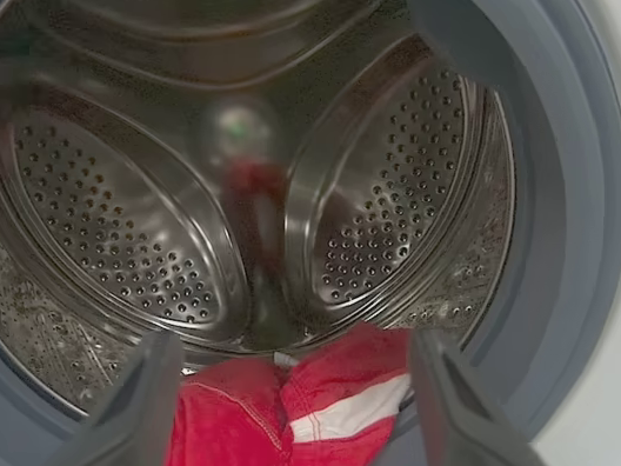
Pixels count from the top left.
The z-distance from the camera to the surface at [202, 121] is 57.1cm.
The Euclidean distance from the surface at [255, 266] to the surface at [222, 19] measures 24.5cm.
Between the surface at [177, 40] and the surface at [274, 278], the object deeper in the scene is the surface at [274, 278].
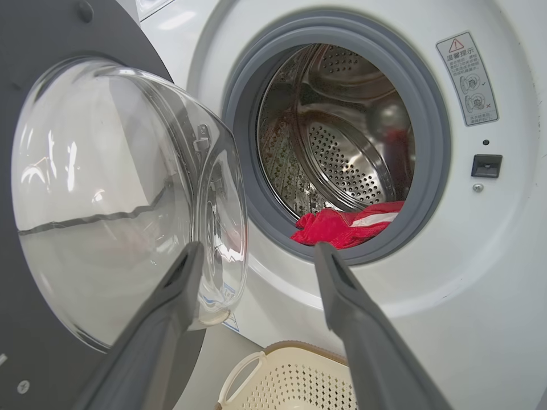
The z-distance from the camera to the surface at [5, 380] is 12.7cm.
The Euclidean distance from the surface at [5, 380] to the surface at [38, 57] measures 20.7cm.
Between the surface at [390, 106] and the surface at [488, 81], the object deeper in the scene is the surface at [390, 106].
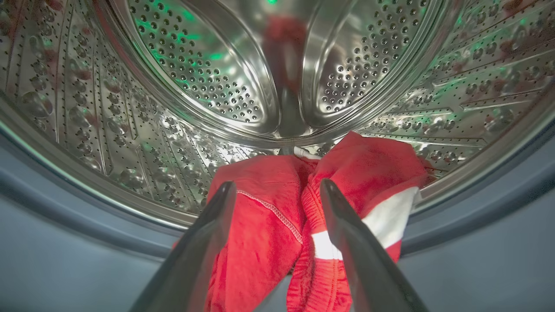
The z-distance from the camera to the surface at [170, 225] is 17.6cm.
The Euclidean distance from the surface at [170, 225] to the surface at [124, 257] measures 3.8cm.
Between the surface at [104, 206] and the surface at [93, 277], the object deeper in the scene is the surface at [104, 206].
